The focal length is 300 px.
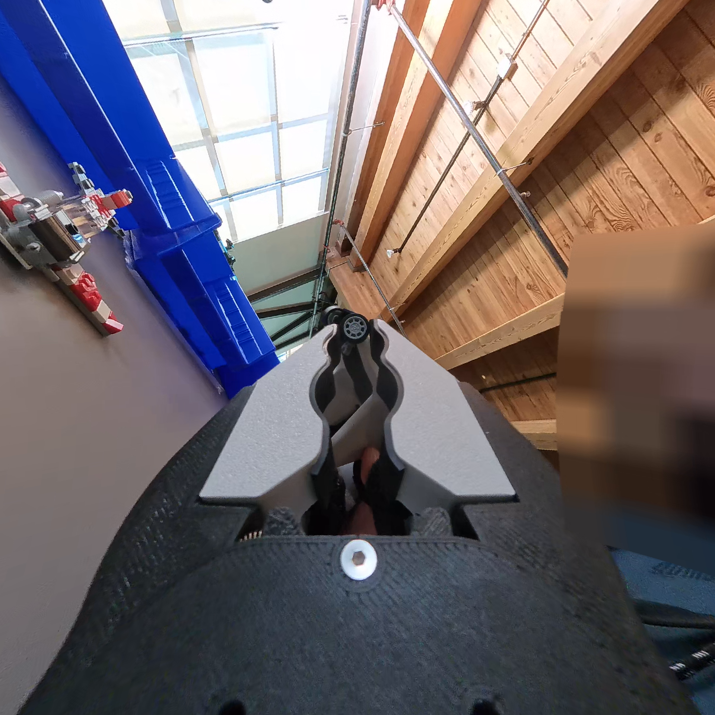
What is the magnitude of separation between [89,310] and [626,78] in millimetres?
2896

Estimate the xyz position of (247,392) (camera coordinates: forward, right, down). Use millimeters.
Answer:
(92, -34, 11)

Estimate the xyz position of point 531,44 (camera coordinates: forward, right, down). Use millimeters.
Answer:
(2124, 1230, -2213)

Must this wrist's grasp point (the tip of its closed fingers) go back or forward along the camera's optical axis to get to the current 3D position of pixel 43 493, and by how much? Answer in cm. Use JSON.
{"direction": "back", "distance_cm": 6.3}

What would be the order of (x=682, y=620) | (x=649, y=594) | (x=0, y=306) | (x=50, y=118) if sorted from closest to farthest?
1. (x=0, y=306)
2. (x=682, y=620)
3. (x=649, y=594)
4. (x=50, y=118)

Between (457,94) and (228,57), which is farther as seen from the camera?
(457,94)

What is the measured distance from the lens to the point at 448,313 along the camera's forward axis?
167.37 inches

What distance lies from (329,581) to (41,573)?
85mm

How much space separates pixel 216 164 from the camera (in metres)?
3.150

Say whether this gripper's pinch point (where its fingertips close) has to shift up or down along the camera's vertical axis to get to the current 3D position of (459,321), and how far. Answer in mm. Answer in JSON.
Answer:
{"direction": "up", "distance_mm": 484}

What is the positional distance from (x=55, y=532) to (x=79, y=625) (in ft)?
0.199

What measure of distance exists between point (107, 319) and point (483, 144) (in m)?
2.681

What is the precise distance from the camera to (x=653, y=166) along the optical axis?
184.6 cm

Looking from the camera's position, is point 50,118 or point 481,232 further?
point 481,232

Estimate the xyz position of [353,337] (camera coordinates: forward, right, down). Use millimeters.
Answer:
(147, -2, -10)

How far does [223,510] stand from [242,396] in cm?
3.6

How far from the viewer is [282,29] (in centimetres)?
240.6

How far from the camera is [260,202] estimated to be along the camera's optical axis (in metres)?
3.939

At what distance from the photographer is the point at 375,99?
10.340 feet

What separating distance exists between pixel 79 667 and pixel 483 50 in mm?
3590

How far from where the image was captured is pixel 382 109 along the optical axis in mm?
3277

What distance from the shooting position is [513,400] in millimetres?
3875

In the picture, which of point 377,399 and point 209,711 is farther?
point 377,399

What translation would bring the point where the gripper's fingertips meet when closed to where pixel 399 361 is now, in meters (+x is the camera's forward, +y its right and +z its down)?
(-0.047, 0.014, 0.017)

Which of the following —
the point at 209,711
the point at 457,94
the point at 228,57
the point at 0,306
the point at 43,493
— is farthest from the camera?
the point at 457,94

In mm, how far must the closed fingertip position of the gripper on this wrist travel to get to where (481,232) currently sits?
3540

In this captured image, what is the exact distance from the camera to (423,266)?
149.80 inches
